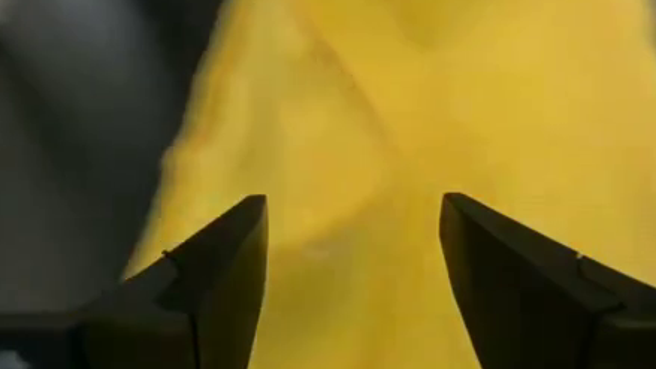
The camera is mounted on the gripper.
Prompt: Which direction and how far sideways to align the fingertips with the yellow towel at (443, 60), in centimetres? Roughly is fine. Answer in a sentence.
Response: The horizontal offset in the image from the tool tip to the yellow towel at (443, 60) is 5 cm right.

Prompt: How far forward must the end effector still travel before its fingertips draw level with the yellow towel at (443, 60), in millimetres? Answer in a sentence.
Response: Counting only the direction the gripper points, the yellow towel at (443, 60) is ahead of the jaw tips by 112 mm.

